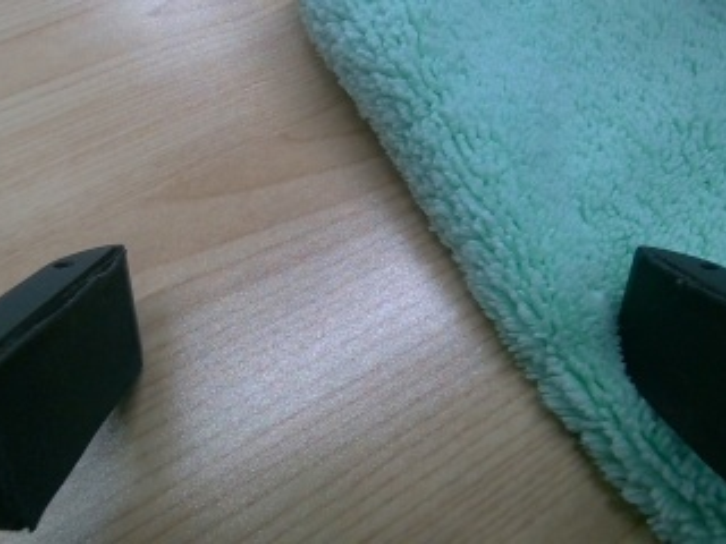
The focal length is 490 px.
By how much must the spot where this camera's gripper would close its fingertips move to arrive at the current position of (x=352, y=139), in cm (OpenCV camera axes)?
(-0.3, -2.7, 0.9)

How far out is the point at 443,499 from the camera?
8.7 cm

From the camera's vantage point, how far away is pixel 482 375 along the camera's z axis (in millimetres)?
97

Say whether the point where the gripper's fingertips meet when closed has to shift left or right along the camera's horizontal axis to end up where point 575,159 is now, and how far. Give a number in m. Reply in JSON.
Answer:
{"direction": "right", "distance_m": 0.041}

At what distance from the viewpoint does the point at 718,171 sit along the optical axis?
0.333 ft

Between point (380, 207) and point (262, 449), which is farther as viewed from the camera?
point (380, 207)

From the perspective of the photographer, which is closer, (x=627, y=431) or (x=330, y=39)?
(x=627, y=431)

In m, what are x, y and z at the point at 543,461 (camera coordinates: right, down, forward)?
(0.033, 0.035, 0.091)

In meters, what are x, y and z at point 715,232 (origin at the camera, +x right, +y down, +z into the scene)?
(0.068, -0.008, 0.096)

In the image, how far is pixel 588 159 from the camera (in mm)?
99

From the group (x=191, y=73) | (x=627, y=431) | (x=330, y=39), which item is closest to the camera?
(x=627, y=431)

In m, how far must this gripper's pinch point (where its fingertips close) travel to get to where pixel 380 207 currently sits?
0.01

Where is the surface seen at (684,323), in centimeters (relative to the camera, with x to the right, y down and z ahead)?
(4.8, 0.8, 7.5)

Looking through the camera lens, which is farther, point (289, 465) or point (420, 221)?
point (420, 221)

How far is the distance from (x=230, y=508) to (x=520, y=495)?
5.1 centimetres

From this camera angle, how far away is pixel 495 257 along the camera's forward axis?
0.09 m

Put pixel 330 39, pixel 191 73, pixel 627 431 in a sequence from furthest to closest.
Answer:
pixel 191 73 > pixel 330 39 > pixel 627 431

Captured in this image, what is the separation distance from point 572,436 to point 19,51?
0.517ft

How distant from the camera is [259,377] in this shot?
3.70 inches

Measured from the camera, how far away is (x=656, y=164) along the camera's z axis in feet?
0.33

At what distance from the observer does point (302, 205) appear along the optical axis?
109mm

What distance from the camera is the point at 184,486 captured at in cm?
8.6

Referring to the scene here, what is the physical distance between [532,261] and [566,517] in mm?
46

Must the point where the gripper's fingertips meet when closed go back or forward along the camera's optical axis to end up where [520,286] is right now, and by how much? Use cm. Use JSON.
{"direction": "back", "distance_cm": 2.1}

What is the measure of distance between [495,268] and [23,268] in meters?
0.10

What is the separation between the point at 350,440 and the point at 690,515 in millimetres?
54

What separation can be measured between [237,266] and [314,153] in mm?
33
